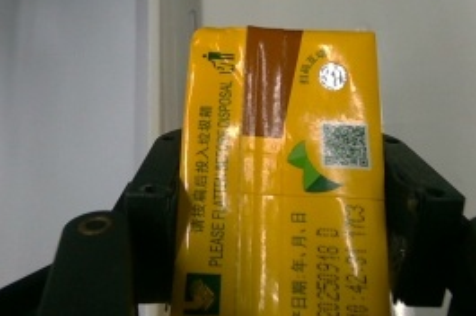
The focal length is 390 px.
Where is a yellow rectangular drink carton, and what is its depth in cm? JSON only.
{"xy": [281, 277], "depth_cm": 7.3}
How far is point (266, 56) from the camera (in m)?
0.085
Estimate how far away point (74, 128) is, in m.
0.196
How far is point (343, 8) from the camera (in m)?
0.211
